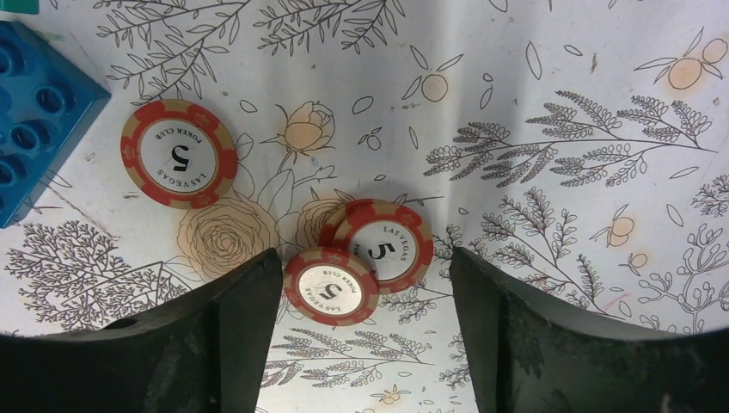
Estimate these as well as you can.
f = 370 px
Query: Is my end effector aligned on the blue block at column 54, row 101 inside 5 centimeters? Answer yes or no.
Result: No
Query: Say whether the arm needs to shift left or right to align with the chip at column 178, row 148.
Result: Left, that's it.
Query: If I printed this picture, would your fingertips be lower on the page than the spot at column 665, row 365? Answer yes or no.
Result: No.
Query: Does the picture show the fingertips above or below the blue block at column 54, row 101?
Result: The fingertips appear below the blue block at column 54, row 101 in the picture.
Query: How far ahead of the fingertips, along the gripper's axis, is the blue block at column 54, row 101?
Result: 0.018 meters.
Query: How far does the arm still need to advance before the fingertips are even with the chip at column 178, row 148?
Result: I'd say 0.018 meters.
